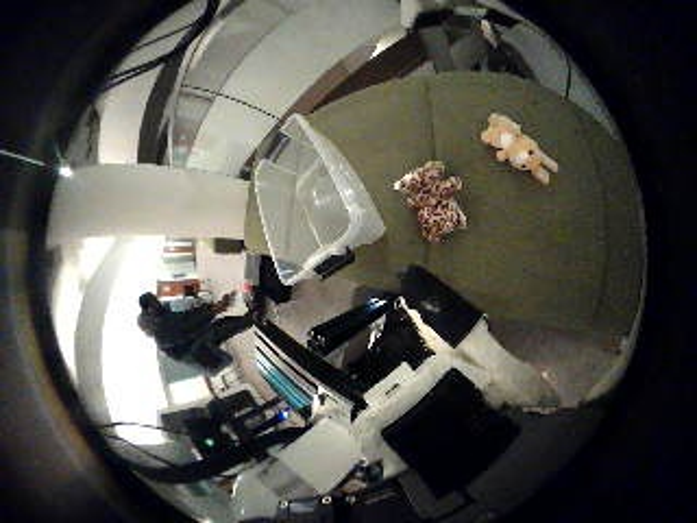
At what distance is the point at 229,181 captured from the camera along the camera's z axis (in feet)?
3.574

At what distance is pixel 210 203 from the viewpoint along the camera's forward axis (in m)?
0.947

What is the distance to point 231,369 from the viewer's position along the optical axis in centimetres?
328.1

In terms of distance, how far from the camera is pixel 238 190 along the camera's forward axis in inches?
44.45

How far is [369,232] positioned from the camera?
0.356m

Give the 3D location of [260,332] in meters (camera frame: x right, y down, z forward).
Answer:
(-0.203, 0.178, 0.341)

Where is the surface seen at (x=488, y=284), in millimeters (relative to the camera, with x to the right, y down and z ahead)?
(328, 62, 298)

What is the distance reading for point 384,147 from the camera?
42.9 centimetres

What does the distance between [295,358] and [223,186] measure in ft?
4.498

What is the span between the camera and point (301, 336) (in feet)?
4.683

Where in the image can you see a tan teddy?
(519, 147)

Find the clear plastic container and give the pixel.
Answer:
(316, 197)

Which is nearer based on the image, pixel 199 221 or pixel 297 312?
pixel 199 221

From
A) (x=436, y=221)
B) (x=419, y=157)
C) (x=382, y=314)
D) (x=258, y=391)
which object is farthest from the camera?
(x=258, y=391)

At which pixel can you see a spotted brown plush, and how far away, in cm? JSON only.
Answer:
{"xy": [432, 199], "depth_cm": 30.1}

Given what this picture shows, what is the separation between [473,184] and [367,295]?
497 millimetres

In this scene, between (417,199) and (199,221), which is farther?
(199,221)

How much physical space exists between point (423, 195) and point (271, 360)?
498mm

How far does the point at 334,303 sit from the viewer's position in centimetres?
118.6

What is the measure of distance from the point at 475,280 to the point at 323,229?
481 millimetres
